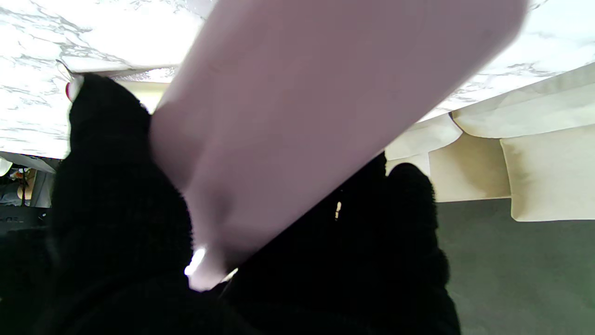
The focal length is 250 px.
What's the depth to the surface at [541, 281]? About 39.4 cm
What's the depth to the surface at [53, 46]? About 27.1 cm
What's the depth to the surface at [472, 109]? About 47.9 cm
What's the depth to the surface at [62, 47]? About 27.0 cm
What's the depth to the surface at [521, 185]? About 42.5 cm
